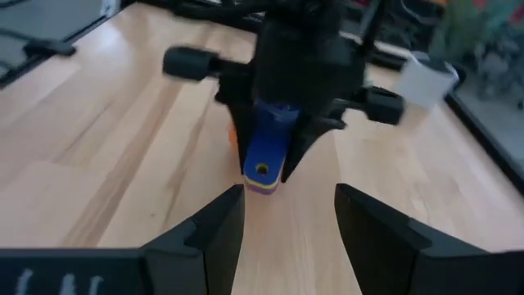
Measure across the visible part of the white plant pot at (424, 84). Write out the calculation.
Physical size ≈ 9.5 cm
Opposite edges: (401, 70), (448, 91)
Apparent size = √((448 − 401)² + (91 − 70)²) = 51 px
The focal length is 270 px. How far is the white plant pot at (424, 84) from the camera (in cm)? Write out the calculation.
Distance = focal length × physical size ÷ apparent size = 270 × 9.5 ÷ 51 = 50.3 cm
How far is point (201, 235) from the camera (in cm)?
6.4
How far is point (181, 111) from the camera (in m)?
0.348
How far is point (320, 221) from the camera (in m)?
0.279
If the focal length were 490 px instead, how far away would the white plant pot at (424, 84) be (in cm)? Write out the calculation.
Distance = focal length × physical size ÷ apparent size = 490 × 9.5 ÷ 51 = 91.3 cm
